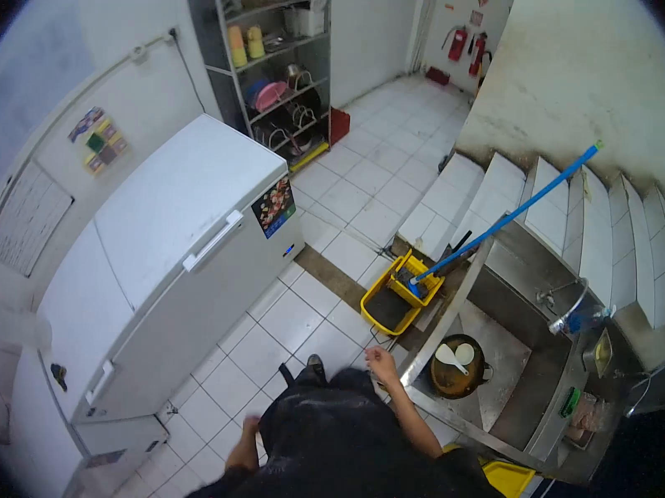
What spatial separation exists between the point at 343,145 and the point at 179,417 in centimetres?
243.4

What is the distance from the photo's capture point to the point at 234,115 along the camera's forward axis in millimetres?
1231

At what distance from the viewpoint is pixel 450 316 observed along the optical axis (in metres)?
0.72

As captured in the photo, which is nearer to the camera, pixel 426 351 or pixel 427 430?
pixel 427 430

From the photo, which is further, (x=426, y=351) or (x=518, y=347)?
(x=518, y=347)

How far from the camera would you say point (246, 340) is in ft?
4.73

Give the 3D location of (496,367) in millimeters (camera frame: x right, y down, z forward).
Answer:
(761, 556, 918)

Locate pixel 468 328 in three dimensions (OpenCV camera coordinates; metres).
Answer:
(0.615, 0.361, 1.005)

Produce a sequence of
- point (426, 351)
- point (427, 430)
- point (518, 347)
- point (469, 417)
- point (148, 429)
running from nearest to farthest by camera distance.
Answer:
point (427, 430), point (426, 351), point (469, 417), point (518, 347), point (148, 429)

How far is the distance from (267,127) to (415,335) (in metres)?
1.54

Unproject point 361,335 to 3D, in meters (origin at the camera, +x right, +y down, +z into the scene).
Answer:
(0.175, 0.523, 1.475)

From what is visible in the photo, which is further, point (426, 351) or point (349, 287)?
point (349, 287)

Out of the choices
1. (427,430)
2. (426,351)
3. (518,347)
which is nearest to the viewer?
(427,430)

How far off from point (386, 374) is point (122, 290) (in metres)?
0.94

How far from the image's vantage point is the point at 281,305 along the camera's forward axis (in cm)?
153.4

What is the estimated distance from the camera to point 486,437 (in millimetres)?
563

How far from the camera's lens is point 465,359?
0.89 metres

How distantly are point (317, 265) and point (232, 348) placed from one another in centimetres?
76.2

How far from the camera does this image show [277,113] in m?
1.44

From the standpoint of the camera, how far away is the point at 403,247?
147.5 centimetres

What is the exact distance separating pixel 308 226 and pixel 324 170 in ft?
1.65

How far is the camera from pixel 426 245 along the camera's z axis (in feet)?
4.64

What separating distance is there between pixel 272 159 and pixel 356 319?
3.499ft
